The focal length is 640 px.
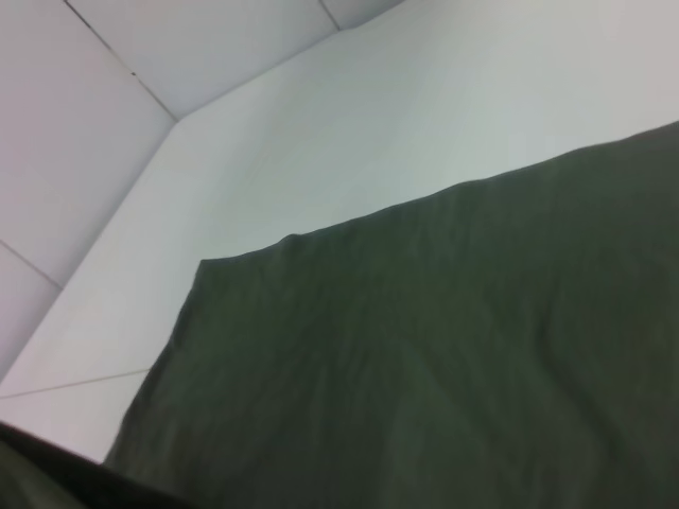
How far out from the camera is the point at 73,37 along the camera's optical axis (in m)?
1.074

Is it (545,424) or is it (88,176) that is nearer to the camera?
(545,424)

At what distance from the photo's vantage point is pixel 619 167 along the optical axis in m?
0.432

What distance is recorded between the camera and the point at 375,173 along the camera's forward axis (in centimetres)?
63.0

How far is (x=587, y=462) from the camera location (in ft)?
1.015

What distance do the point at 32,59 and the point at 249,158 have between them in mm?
431

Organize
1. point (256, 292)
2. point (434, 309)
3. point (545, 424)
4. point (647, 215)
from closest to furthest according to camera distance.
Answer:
point (545, 424)
point (647, 215)
point (434, 309)
point (256, 292)

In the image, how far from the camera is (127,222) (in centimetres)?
99.5

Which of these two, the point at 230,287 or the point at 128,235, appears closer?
the point at 230,287

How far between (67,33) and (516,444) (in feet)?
3.354

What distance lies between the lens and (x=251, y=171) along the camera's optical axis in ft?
2.717

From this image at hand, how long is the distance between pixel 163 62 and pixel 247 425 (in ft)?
2.684

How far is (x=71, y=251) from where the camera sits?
101.2cm

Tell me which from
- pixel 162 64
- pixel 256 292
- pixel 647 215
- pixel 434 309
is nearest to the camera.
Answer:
pixel 647 215

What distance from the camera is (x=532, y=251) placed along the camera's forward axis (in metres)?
0.428

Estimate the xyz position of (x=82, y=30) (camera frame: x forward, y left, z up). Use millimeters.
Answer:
(1085, 439, 380)

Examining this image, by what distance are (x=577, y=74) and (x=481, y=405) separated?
1.018 ft

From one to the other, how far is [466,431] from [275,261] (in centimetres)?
30.8

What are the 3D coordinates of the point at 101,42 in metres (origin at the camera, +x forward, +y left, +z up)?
(1.107, 0.416, 0.367)

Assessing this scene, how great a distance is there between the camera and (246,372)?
1.738 ft

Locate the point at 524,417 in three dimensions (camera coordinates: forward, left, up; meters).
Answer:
(0.347, -0.096, -0.086)

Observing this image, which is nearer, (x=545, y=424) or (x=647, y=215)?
(x=545, y=424)

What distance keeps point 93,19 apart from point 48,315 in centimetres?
50.4
